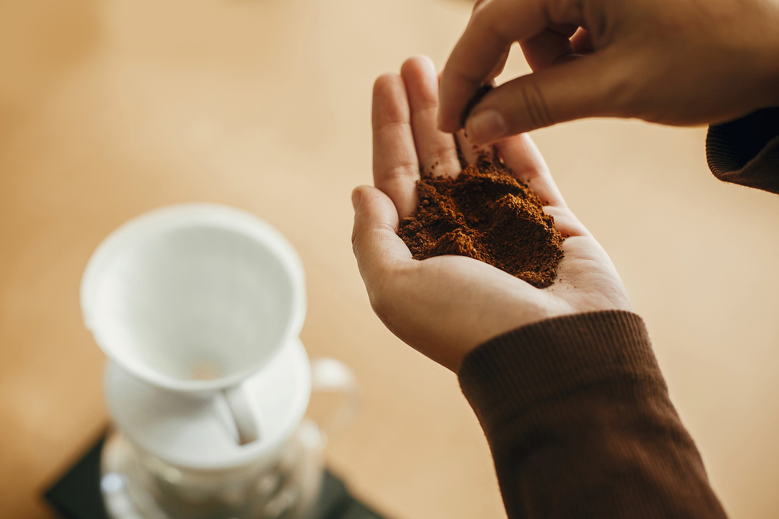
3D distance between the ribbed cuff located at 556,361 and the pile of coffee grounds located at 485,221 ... 91 millimetres
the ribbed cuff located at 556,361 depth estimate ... 246 millimetres
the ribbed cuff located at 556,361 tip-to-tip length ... 74 millimetres
